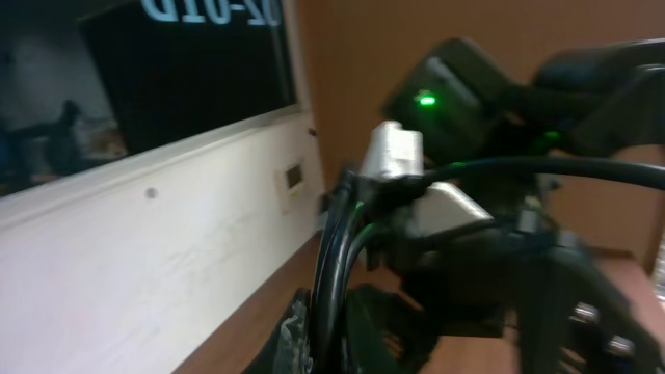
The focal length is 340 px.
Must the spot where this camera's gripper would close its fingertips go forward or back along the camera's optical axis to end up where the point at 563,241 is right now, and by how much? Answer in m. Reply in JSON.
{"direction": "forward", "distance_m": 0.031}

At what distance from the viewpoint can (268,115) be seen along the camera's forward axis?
3.021 ft

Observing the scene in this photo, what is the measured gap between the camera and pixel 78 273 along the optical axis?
0.484 m

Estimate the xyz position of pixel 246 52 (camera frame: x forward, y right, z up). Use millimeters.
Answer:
(842, -217, 339)

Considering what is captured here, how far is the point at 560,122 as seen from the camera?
19.9cm

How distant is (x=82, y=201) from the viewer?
48.7 cm

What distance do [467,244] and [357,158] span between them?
0.881 metres

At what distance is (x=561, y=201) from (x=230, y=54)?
87.6 centimetres

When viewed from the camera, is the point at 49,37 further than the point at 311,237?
No

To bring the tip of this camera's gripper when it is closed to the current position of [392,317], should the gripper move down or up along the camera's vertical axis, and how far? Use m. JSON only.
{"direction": "down", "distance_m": 0.050}

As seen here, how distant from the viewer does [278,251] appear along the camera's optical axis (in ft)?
2.994

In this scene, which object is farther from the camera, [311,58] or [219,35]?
[311,58]

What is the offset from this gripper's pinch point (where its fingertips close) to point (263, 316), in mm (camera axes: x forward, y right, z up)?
(648, -153, -250)

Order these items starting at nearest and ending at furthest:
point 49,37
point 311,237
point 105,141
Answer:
point 49,37, point 105,141, point 311,237

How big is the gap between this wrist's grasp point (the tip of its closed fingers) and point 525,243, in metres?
0.089

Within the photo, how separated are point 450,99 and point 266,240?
28.43 inches

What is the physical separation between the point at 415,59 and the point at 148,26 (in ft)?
1.961

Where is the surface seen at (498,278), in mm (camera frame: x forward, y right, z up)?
(160, 79, -43)

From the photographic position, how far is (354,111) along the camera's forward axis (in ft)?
3.230

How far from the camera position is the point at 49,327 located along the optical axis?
45.6cm

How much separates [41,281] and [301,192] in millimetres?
632

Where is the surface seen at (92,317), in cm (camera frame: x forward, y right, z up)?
(50.5, -36.3, -19.6)

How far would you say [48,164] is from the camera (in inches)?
18.77

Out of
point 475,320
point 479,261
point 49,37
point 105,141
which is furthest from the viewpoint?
point 105,141

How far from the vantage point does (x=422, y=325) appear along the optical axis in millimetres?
221

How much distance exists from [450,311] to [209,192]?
1.954 feet

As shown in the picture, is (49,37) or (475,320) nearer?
(475,320)
